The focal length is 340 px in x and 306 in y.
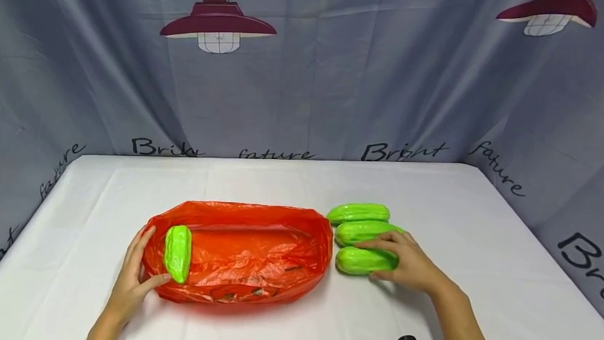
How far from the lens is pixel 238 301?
510 mm

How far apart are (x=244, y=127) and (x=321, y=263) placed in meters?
0.374

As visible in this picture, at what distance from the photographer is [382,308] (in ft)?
1.968

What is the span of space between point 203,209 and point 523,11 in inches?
27.49

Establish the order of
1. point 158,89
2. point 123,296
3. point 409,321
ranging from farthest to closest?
point 158,89 > point 409,321 > point 123,296

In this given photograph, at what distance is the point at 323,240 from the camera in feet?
1.912

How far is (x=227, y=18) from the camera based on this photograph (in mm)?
558

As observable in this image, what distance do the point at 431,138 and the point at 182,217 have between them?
605mm

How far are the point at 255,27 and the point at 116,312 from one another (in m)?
0.540

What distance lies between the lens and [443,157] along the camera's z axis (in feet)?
3.015

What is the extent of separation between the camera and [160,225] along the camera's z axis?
22.68 inches

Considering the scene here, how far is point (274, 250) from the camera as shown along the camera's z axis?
645 mm

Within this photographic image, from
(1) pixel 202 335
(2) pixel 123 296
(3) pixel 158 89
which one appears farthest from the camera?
(3) pixel 158 89

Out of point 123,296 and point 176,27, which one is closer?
point 123,296

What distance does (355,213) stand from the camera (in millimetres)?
696

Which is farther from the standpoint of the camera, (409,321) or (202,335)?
(409,321)

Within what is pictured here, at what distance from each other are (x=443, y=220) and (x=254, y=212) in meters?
0.405

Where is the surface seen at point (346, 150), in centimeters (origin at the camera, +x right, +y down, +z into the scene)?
(10.7, -5.4, 86.9)

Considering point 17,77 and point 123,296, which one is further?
point 17,77

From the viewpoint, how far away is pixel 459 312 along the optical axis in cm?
50.9

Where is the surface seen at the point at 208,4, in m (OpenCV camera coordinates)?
(-0.157, -0.310, 0.540)

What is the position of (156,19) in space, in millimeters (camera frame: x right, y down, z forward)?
(-248, -286, 537)

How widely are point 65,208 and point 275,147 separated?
1.586 ft
